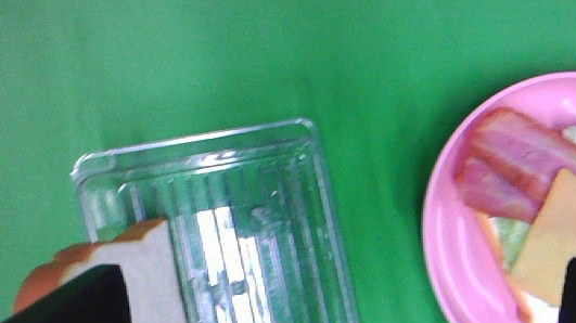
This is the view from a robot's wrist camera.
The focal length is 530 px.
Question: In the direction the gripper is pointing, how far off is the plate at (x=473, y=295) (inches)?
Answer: 7.7 inches.

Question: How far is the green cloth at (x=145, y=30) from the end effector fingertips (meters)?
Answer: About 0.276 meters straight-line.

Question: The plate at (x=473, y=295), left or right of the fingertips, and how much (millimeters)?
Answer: Just about 87 millimeters to the right.

